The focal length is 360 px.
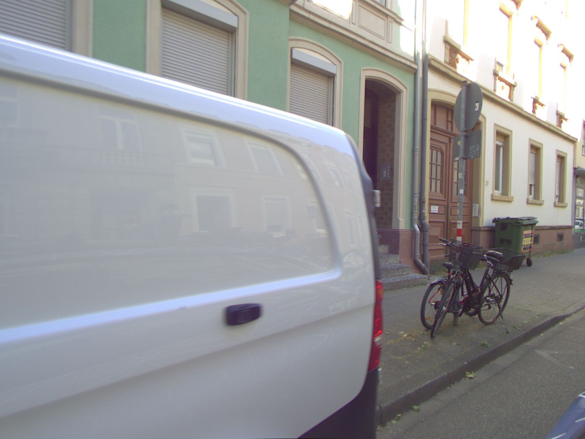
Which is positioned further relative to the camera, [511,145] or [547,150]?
[547,150]

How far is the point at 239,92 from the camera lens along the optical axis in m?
1.19

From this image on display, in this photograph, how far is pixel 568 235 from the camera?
48.0 ft

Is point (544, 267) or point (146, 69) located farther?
point (544, 267)

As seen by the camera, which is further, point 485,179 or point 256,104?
point 485,179

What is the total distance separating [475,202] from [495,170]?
4.17 feet

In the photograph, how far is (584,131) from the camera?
15694 mm

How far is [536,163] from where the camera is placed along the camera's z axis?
41.9 ft

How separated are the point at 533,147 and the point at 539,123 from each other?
0.82 meters

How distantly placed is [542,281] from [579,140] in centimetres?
1075

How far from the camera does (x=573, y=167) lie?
15.0 metres

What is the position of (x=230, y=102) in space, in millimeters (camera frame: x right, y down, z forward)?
(-245, -446, 1436)

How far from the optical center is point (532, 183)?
1222 cm

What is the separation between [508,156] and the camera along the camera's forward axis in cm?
1110

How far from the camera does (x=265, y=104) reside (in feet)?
4.29

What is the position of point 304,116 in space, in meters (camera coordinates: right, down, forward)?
(0.05, -0.39, 1.42)

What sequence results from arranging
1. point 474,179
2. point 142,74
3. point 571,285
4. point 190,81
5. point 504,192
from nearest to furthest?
point 142,74 → point 190,81 → point 571,285 → point 474,179 → point 504,192

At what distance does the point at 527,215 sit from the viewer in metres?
9.92

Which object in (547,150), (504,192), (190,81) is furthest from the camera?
(547,150)

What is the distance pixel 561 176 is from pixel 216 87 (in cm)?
1756

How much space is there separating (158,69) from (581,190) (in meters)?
20.0

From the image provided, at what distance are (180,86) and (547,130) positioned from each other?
1543 centimetres

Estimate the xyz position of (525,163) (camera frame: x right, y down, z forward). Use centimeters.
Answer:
(760, -176, 1169)
